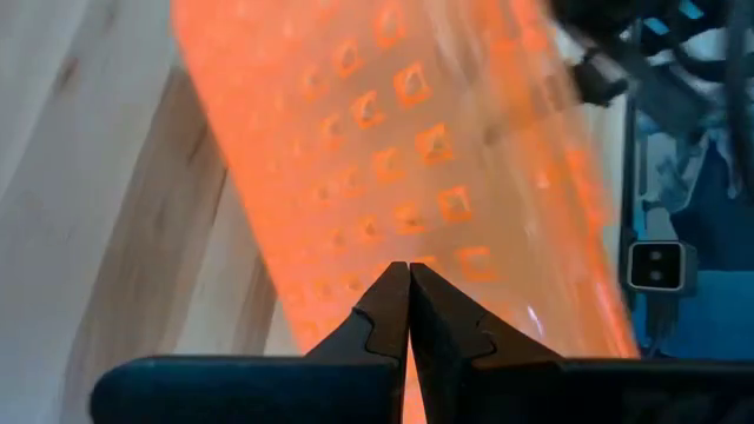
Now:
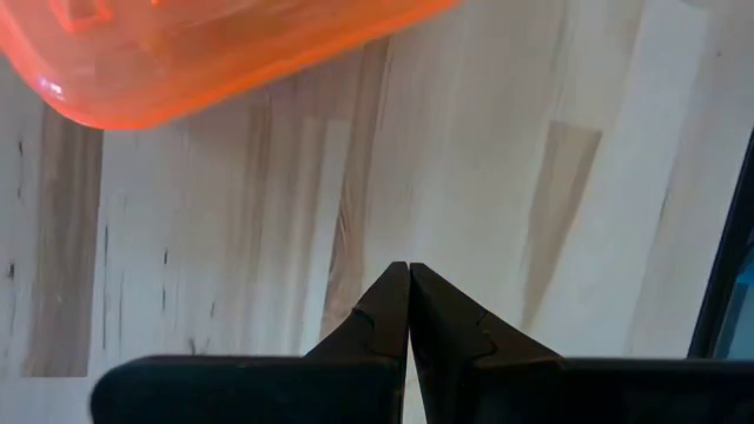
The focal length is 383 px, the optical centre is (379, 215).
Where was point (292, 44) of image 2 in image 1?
hidden
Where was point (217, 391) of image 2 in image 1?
on the gripper
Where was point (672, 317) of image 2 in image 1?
out of view
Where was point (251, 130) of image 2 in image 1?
hidden
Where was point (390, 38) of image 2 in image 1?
hidden
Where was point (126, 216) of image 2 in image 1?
hidden
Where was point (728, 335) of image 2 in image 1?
out of view
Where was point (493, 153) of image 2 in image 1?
hidden
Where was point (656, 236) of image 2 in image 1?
hidden
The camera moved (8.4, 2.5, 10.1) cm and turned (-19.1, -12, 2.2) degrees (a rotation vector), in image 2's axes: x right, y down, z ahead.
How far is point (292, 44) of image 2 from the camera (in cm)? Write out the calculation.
Match in image 1: hidden, so can't triangulate
Estimated depth ≈ 14.3 cm
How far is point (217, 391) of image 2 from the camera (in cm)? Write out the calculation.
Match in image 1: it moves with the camera, so can't triangulate
Estimated depth ≈ 3.4 cm
